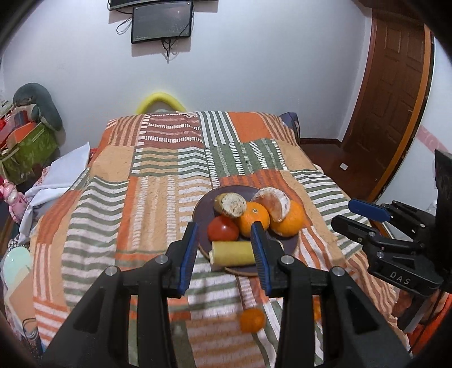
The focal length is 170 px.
Checking: how far is the red fruit located at (222, 228) from my camera right now (mm)?
Answer:
248 millimeters.
What's the camera's distance to the small loose orange located at (252, 320) (mm)?
Answer:
163 millimeters.
Verify: the surface at (356, 185) has smaller depth from the camera than the dark round plate located at (203, 210). Write 1 for yes and 0 for no.
Answer:
0
Tell me the distance between the camera and the surface at (343, 116). Give it in mm.
Answer:
1705 millimeters.
